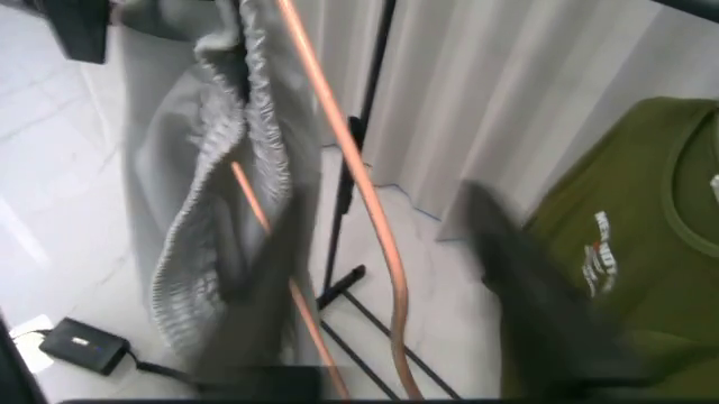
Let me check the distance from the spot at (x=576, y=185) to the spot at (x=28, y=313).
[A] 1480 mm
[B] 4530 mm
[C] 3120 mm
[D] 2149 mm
[A] 1480 mm

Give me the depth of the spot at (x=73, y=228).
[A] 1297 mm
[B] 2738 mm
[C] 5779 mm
[A] 1297 mm

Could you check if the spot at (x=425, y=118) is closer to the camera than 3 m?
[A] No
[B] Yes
[B] Yes

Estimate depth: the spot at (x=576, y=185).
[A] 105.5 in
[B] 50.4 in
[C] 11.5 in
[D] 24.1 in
[D] 24.1 in

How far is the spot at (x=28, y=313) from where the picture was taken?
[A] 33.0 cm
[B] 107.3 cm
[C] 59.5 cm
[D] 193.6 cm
[B] 107.3 cm

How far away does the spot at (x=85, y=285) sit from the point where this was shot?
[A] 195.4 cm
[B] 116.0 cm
[B] 116.0 cm

